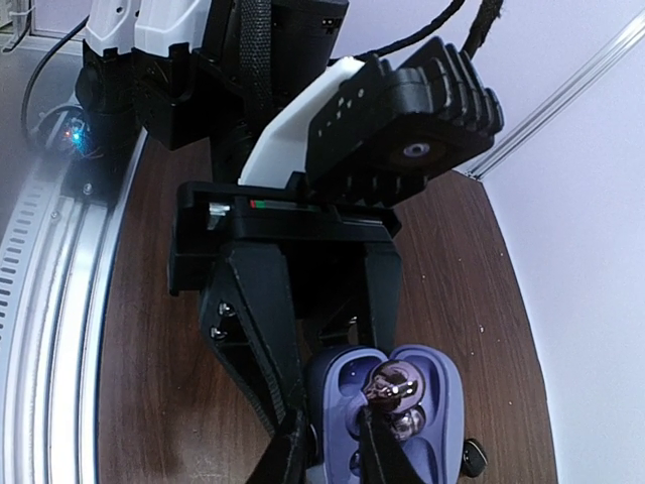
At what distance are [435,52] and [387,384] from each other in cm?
8.9

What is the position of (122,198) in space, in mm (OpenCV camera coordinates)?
(-227, -47, 331)

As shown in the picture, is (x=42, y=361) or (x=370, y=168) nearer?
(x=370, y=168)

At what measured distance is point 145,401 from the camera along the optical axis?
252mm

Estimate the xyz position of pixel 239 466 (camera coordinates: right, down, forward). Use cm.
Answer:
(-8.1, 20.9, 26.2)

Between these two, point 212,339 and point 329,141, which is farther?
point 212,339

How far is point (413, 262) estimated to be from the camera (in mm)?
505

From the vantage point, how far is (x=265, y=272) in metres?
0.11

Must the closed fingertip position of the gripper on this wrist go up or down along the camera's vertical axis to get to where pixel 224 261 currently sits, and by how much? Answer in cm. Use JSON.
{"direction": "up", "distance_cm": 4.7}

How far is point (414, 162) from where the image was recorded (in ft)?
0.29

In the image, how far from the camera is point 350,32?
483 mm

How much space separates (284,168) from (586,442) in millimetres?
718

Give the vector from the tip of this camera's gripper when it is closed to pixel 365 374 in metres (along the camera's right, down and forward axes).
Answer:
(0.011, -0.011, 0.012)

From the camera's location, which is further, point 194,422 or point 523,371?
point 523,371

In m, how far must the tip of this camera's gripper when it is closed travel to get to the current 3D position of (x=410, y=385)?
0.03

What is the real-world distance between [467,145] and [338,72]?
0.04 metres

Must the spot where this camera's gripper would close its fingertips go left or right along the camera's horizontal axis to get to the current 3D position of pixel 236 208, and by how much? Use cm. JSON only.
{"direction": "left", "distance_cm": 3.4}

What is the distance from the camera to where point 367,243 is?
137mm

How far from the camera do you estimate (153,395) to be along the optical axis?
0.26m

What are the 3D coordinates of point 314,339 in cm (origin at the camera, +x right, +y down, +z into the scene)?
(-0.6, 4.8, 16.3)

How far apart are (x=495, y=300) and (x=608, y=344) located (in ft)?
0.82

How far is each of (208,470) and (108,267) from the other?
0.706ft

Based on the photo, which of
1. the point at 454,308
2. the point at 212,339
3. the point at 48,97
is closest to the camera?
the point at 212,339

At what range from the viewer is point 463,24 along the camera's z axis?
474 millimetres

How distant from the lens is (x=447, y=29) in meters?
0.48

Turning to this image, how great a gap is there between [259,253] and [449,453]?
0.294ft

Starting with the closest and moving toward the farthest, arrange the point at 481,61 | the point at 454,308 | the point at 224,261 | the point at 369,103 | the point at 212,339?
the point at 369,103, the point at 224,261, the point at 212,339, the point at 454,308, the point at 481,61
